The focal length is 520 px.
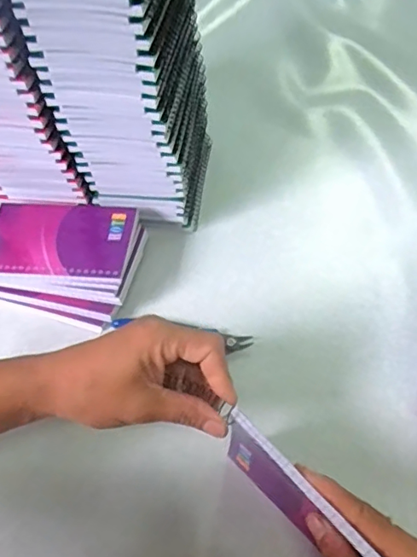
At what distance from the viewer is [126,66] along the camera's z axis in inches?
14.58

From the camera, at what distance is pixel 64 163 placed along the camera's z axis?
462mm

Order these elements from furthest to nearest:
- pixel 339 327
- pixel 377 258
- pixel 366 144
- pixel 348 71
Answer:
1. pixel 348 71
2. pixel 366 144
3. pixel 377 258
4. pixel 339 327

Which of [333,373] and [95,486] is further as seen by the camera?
[333,373]

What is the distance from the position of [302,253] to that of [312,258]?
11 millimetres

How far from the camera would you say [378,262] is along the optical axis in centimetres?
49.0

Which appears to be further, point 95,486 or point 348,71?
point 348,71

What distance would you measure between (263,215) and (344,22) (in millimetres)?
353

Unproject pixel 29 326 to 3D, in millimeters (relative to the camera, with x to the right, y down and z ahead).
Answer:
(-161, 43, 468)

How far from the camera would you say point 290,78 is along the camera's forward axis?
63.4 cm

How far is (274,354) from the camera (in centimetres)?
43.4

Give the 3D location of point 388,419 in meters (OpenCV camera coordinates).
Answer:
(0.140, 0.109, 0.397)

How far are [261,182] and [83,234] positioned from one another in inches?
7.45

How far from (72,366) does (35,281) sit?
151 millimetres

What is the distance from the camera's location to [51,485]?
0.39m

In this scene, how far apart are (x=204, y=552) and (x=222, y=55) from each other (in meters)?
0.55

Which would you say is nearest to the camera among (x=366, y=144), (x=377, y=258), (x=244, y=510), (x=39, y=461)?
(x=244, y=510)

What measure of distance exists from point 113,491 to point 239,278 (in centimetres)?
21.6

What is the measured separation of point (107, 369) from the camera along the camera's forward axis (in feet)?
1.03

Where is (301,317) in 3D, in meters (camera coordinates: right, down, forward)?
(0.082, 0.035, 0.455)

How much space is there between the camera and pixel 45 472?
15.48 inches

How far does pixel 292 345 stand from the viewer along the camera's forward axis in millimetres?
439

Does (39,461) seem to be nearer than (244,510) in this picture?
No
